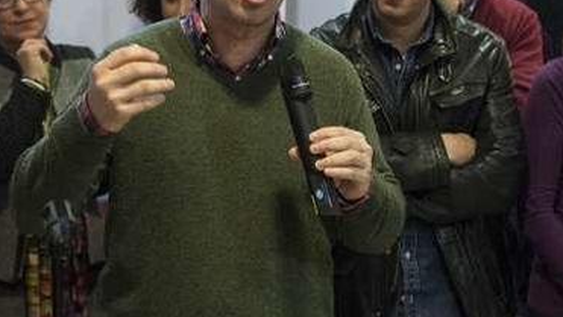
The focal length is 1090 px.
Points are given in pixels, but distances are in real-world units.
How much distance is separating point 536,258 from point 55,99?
1.13 m

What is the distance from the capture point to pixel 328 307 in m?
1.83

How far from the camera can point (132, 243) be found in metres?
1.70

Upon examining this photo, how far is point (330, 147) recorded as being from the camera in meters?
1.56

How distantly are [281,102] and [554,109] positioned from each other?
0.80m

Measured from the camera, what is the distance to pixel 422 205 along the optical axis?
2.19m

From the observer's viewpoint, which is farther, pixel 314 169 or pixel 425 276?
pixel 425 276

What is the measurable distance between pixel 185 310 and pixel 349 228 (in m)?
0.29

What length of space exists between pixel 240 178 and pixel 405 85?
669mm

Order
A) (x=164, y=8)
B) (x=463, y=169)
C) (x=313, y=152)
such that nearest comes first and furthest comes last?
(x=313, y=152)
(x=463, y=169)
(x=164, y=8)

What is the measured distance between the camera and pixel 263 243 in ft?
5.58

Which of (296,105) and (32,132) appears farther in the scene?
(32,132)

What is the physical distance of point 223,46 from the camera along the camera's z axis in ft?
5.62

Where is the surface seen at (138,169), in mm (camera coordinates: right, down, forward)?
(-222, 16, 1677)

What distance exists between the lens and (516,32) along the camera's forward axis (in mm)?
2848

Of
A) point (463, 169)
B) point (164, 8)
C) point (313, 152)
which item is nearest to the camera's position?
point (313, 152)

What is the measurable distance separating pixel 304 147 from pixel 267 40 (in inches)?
9.6

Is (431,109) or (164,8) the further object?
(164,8)

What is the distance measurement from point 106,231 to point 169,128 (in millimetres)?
220

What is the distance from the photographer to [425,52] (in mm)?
2236

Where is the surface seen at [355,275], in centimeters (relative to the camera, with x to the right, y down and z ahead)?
(14, 23, 214)

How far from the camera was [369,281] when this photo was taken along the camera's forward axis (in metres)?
2.14

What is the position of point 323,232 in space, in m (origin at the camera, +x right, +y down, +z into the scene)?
(0.07, 0.12, 1.79)
